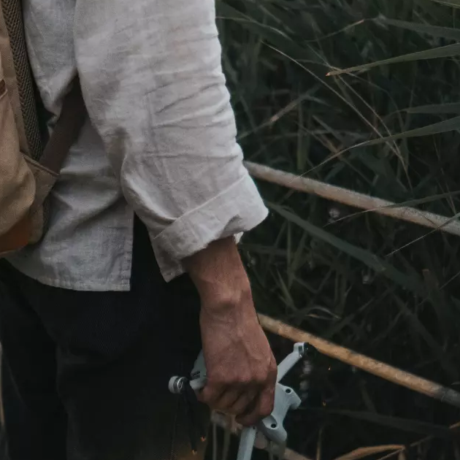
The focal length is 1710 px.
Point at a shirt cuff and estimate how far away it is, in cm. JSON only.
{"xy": [214, 220], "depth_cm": 197.5}
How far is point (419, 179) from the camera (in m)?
2.721
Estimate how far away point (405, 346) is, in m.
2.712
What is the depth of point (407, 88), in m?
2.659
